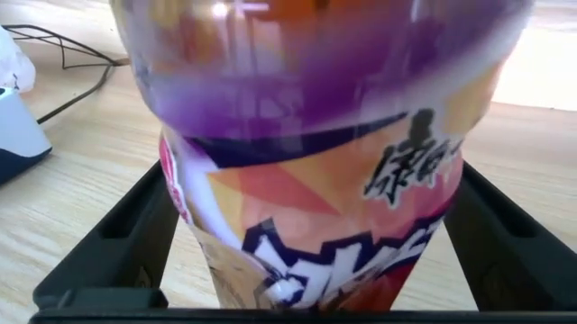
the surface at column 529, row 115 compared to the surface at column 96, row 98, nearer	The surface at column 529, row 115.
the surface at column 107, row 198 compared to the surface at column 21, row 65, nearer	The surface at column 107, row 198.
the surface at column 527, row 197 compared to the surface at column 490, row 127, nearer	The surface at column 527, row 197.
point-to-point distance the surface at column 96, row 98–the surface at column 104, row 113	2.5 inches.
3D distance between the surface at column 529, row 115 and the surface at column 490, row 127	2.1 inches.
